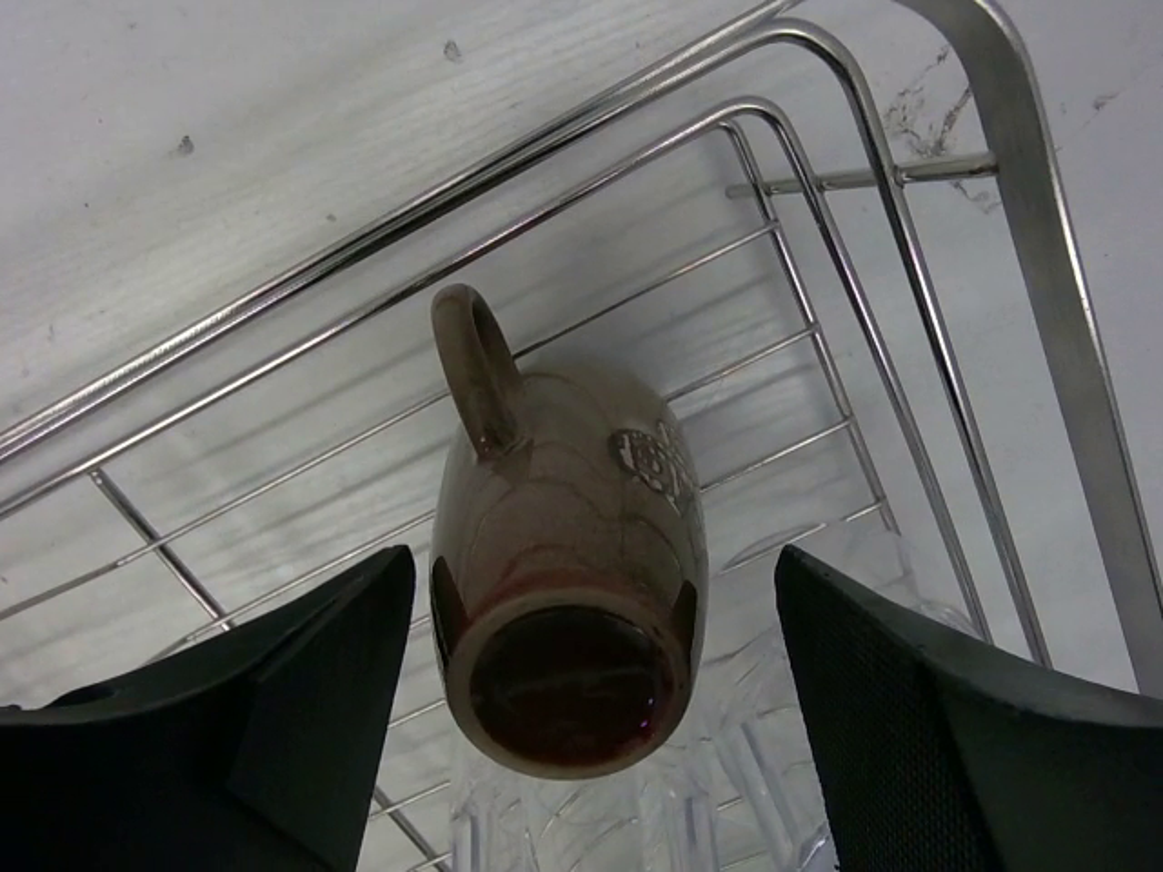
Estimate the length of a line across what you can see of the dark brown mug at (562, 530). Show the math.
Actual size: about 5.3 cm
Edges: (433, 530), (704, 532)
Apparent size = sqrt((704 - 433)^2 + (532 - 530)^2) = 271 px
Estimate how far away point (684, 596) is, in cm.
12.1
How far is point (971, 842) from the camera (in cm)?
6.8
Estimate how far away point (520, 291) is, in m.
0.199
